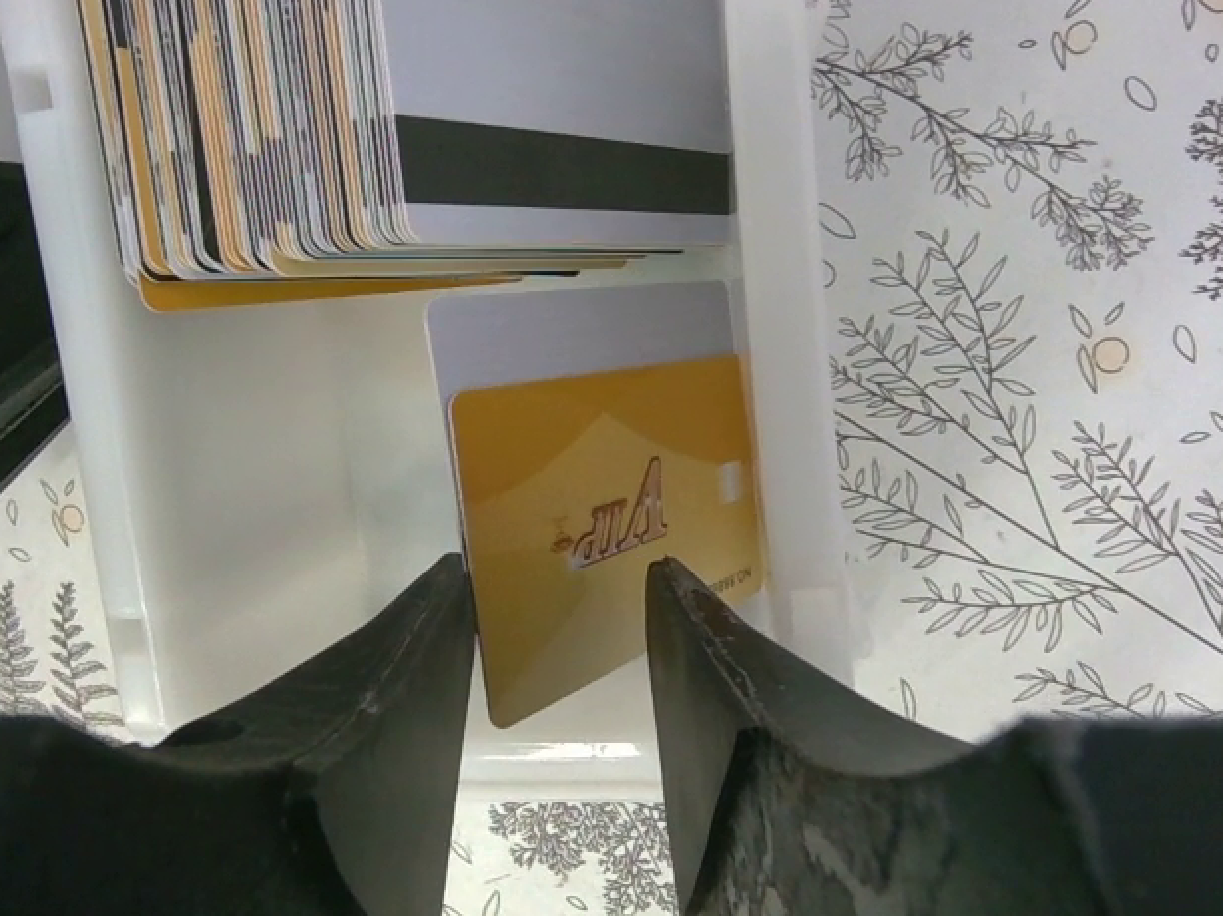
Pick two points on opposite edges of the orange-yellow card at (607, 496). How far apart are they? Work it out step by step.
Real size ≈ 5.0 cm
Opposite edges: (591, 375), (630, 659)
Apparent size = sqrt((630 - 591)^2 + (659 - 375)^2) = 287 px
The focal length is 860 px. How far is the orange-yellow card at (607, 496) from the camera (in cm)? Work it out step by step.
Depth = focal length * real size / apparent size = 860 * 5.0 / 287 = 15.0 cm
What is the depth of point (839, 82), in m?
0.180
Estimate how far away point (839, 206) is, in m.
0.185
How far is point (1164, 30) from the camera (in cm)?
16.8
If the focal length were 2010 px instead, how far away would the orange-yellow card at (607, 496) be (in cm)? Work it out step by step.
Depth = focal length * real size / apparent size = 2010 * 5.0 / 287 = 35.0 cm
